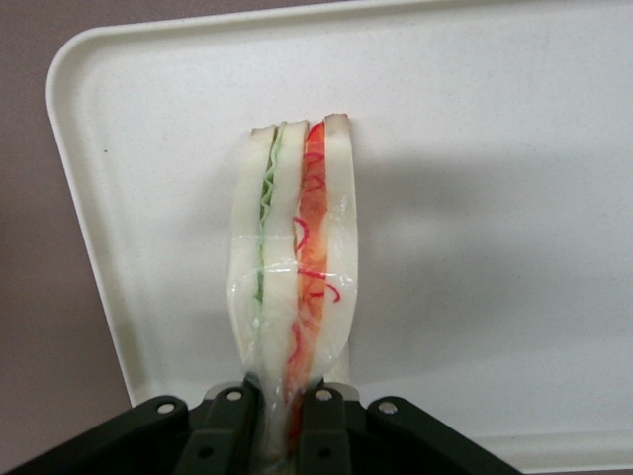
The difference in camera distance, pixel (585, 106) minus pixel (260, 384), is 6 centimetres.
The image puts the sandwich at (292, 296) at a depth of 14 centimetres.
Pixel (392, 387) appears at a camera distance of 23 centimetres.
